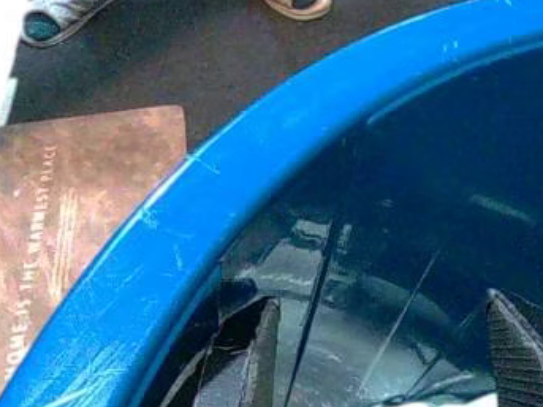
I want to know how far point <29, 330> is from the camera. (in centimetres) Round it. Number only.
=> 77
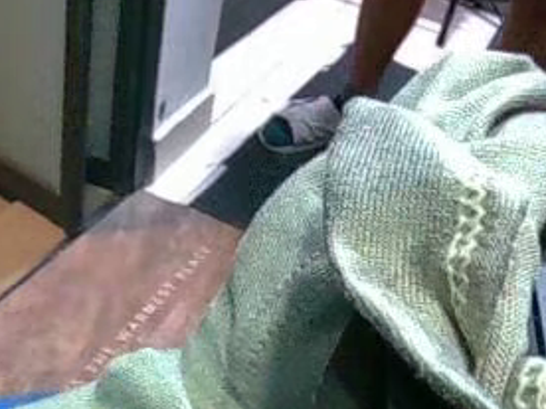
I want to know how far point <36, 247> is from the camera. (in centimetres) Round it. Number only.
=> 122
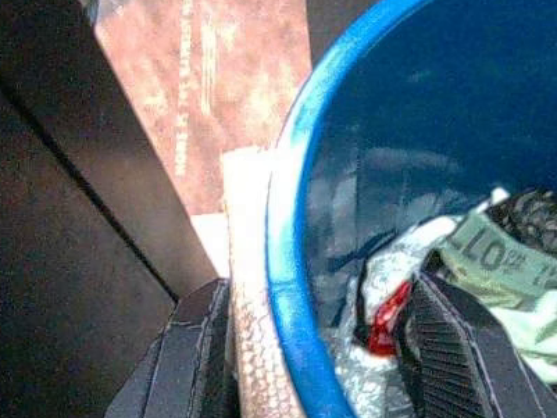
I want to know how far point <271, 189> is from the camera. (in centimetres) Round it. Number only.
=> 21
